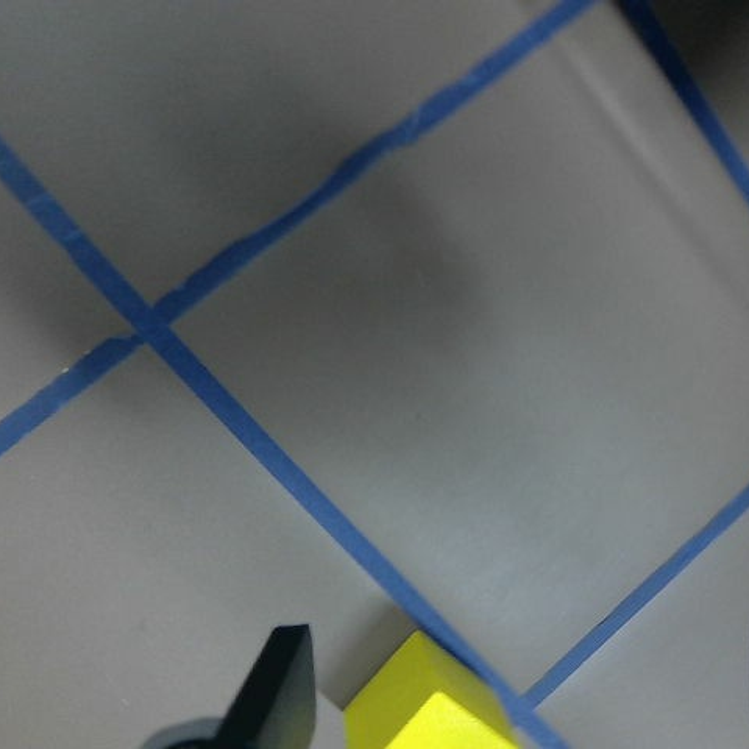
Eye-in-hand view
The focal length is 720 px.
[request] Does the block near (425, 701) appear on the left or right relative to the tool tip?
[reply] I'd say left.
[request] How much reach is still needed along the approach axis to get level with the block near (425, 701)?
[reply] Around 106 mm forward.
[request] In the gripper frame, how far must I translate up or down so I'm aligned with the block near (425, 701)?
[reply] Move the gripper 78 mm down.
